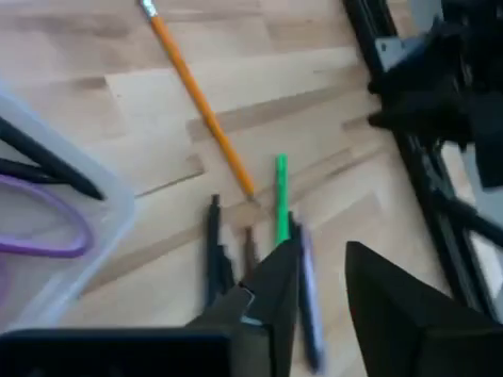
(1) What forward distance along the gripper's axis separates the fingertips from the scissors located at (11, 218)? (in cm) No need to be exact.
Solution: 6 cm
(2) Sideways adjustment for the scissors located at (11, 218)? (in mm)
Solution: Left 155 mm
